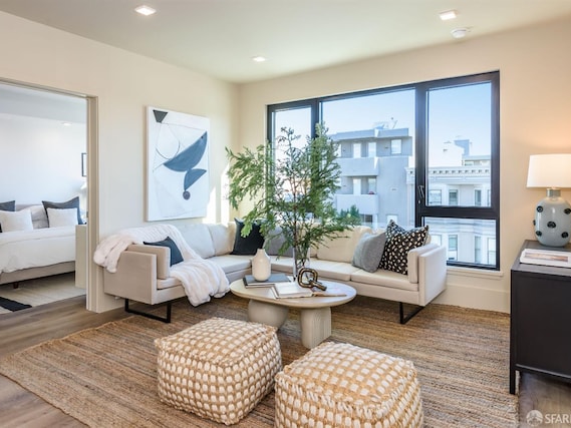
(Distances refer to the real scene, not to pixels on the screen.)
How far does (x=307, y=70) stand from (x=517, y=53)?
2.20 m

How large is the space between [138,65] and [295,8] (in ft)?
6.32

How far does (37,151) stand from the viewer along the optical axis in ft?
22.6

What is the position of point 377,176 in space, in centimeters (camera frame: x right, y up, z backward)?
(105, 42, -468)

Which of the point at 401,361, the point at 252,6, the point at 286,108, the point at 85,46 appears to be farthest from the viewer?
the point at 286,108

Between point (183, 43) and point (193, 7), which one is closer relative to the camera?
point (193, 7)

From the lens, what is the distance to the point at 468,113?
4153mm

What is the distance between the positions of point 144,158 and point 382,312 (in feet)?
9.62

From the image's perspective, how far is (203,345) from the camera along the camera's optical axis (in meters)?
2.16

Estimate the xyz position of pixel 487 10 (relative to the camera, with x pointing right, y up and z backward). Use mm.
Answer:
(1604, 1622, -3300)

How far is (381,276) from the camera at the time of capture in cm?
370

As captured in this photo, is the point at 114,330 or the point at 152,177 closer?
the point at 114,330

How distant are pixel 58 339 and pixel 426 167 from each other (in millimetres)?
3793

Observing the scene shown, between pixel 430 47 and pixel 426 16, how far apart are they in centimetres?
83

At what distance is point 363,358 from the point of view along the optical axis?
201 centimetres

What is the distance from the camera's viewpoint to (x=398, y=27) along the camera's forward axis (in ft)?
11.9

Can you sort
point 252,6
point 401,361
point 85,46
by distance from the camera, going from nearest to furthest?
point 401,361 → point 252,6 → point 85,46

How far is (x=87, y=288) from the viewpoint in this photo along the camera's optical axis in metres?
4.02

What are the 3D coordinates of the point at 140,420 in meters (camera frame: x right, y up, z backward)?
(-0.74, -1.06, -2.08)

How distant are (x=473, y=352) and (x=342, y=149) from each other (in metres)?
2.72

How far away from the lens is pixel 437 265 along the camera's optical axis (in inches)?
147

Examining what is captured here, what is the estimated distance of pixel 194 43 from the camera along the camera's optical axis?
3.92 metres
